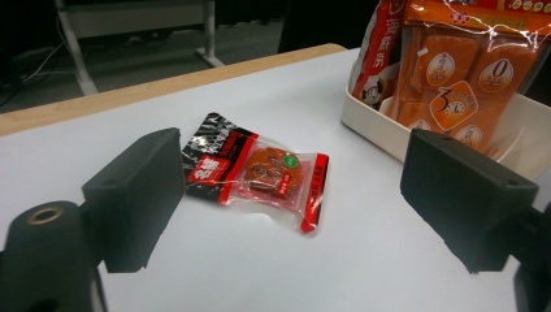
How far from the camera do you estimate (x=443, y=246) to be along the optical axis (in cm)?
27.8

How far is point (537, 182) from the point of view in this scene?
37.7 cm

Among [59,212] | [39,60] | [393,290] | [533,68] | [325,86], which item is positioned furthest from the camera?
[39,60]

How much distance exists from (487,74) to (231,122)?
0.303 m

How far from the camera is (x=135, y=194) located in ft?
0.224

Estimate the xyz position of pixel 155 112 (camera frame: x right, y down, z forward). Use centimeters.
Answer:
(-15.7, -5.8, 36.9)

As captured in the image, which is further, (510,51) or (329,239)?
(510,51)

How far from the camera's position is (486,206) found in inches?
2.57

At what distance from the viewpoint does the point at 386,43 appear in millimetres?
331

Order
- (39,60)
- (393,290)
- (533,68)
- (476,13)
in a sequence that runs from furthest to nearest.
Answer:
(39,60) > (533,68) > (476,13) > (393,290)

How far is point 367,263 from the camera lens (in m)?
0.252

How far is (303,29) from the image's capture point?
4.841ft

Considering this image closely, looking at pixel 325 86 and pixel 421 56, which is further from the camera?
pixel 325 86

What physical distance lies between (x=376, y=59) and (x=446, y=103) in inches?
3.92

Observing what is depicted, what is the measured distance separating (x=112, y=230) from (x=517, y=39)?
0.411m

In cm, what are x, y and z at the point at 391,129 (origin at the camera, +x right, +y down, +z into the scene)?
(14.2, -3.3, 34.3)

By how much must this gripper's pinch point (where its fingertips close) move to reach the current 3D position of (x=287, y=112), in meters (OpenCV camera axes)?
(0.013, -0.060, 0.306)

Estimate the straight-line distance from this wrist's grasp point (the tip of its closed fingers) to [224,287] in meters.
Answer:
0.161

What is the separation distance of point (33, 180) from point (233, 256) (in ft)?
0.675

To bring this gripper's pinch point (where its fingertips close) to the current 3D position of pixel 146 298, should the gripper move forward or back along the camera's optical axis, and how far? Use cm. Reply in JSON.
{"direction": "forward", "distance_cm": 9.7}

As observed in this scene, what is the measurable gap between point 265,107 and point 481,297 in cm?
32.4

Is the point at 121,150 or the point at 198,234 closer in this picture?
the point at 198,234

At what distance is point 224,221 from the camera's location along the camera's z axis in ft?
0.864

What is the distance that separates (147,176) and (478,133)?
1.330 feet

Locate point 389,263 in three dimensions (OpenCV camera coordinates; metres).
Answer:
(0.104, 0.097, 0.256)

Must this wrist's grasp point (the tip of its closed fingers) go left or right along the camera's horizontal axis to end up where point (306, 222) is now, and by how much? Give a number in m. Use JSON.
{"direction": "right", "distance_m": 0.024}

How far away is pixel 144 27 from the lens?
157.3cm
